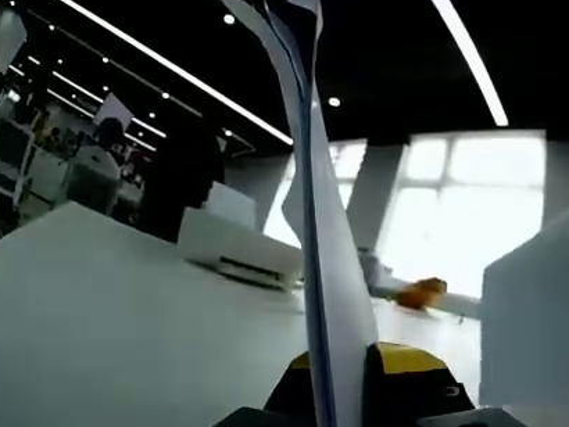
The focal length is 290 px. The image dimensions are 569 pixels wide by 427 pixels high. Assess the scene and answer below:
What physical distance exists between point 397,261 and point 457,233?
700 mm

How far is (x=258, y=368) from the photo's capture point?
26.8 centimetres

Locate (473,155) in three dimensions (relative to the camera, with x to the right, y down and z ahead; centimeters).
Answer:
(194.2, -61.1, 254.4)

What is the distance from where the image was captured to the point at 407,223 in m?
2.93

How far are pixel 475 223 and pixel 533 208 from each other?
0.60 m

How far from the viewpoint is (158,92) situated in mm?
4675

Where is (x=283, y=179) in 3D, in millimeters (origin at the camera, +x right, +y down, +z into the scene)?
(-17, -584, 5074)

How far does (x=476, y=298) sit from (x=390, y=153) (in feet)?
6.78

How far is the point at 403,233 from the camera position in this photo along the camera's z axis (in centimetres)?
292.5

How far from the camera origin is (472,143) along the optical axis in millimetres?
2600

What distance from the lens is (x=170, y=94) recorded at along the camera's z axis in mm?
4804

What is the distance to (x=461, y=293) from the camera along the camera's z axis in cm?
220.8

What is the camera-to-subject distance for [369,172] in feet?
11.69

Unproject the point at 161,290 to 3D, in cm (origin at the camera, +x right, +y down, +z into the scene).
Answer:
(-19.3, 11.4, 41.1)

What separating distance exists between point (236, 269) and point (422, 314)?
39.52 inches

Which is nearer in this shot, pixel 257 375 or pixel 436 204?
pixel 257 375

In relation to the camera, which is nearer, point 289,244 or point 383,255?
point 289,244

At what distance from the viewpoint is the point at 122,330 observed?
8.85 inches

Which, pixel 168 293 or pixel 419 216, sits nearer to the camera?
pixel 168 293

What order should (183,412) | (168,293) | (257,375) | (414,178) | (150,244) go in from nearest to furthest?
(183,412) → (257,375) → (168,293) → (150,244) → (414,178)

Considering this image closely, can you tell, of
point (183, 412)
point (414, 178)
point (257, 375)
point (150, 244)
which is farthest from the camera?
point (414, 178)

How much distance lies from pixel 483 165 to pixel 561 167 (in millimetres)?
841

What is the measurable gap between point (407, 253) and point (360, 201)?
960 millimetres
